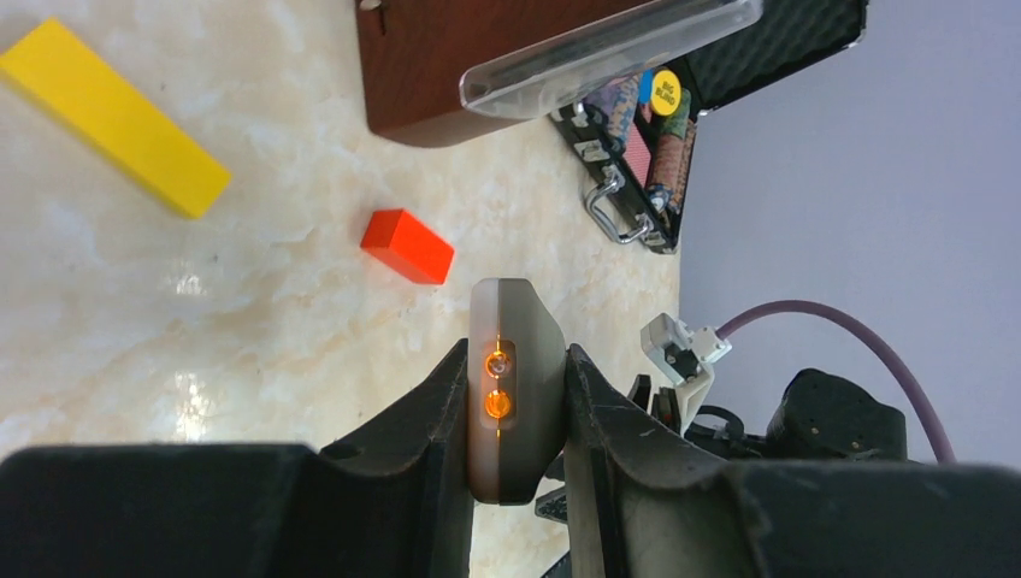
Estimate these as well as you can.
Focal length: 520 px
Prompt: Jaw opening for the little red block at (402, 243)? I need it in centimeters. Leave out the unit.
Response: 3.1

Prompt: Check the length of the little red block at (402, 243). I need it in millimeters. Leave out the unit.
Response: 55

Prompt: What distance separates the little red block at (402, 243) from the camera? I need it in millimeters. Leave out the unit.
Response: 293

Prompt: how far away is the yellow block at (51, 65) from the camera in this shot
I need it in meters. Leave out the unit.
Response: 0.174

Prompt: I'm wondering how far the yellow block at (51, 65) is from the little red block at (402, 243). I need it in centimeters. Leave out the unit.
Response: 15.9

